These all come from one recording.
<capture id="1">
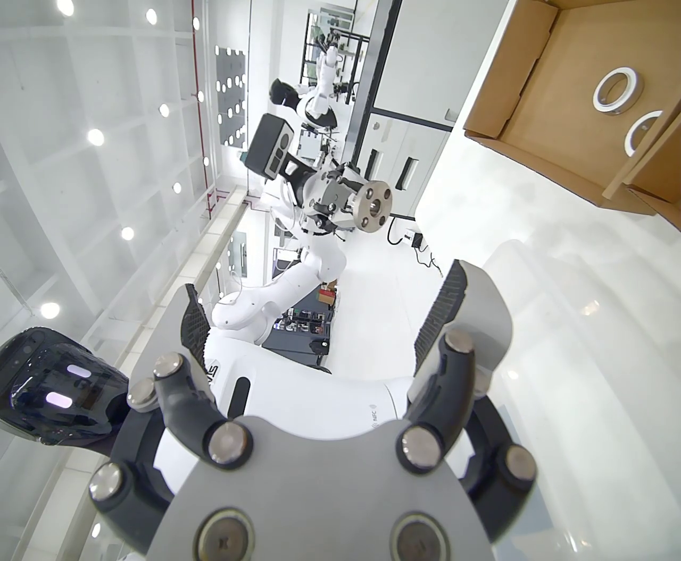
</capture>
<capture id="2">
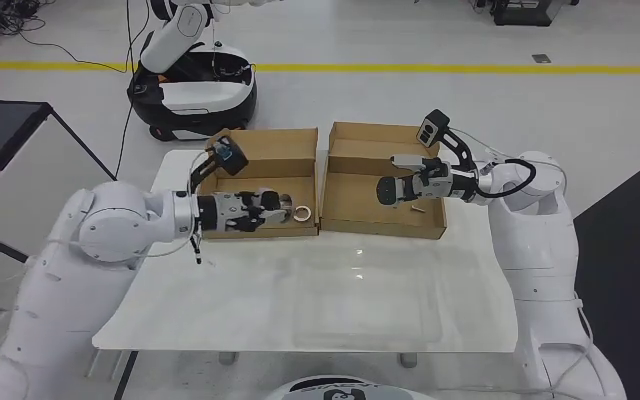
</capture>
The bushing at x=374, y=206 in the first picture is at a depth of 27.4 centimeters.
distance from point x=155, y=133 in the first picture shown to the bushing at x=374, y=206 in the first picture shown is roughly 623.3 centimeters
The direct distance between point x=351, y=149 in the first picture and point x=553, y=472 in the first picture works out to 97.0 centimeters.
